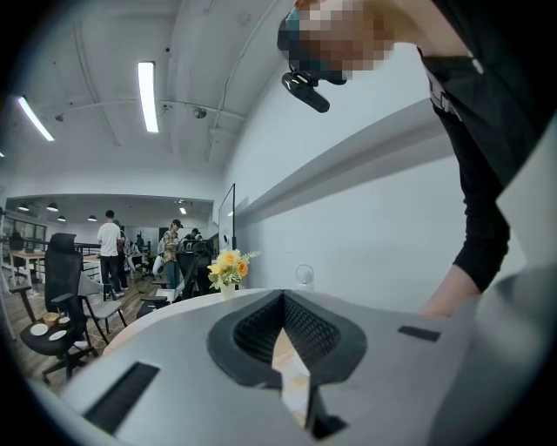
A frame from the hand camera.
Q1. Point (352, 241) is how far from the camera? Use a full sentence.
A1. From the look of it, point (352, 241) is 60.3 cm from the camera.

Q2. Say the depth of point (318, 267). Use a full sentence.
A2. The depth of point (318, 267) is 77.6 cm.

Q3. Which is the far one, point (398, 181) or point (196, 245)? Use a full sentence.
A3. Depth comparison of point (398, 181) and point (196, 245): the farther is point (196, 245).

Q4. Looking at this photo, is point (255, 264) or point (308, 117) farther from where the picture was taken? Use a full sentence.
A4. Of point (255, 264) and point (308, 117), the more distant from the viewpoint is point (255, 264).

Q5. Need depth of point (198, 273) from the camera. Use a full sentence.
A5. Relative to the camera, point (198, 273) sits at a depth of 139.5 cm.

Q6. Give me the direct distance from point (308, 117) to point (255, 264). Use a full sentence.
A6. The direct distance between point (308, 117) and point (255, 264) works out to 156.1 cm.

